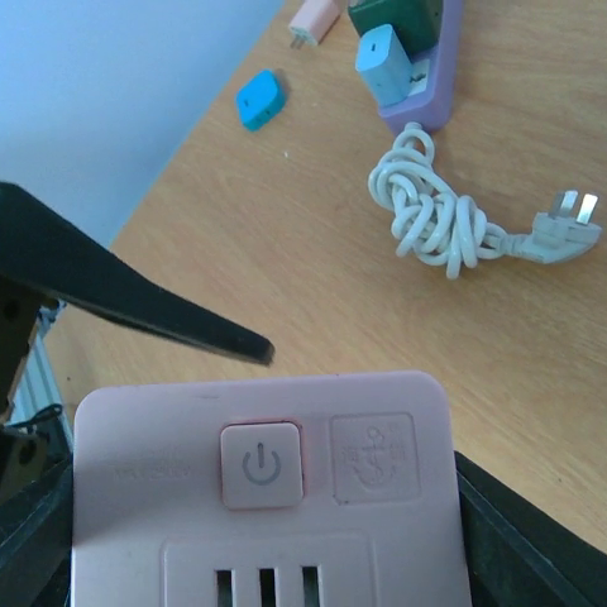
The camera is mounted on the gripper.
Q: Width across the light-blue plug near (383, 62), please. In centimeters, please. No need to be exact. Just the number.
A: 4
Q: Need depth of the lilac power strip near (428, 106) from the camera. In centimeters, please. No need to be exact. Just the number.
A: 39
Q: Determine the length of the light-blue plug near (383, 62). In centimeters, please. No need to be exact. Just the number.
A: 6
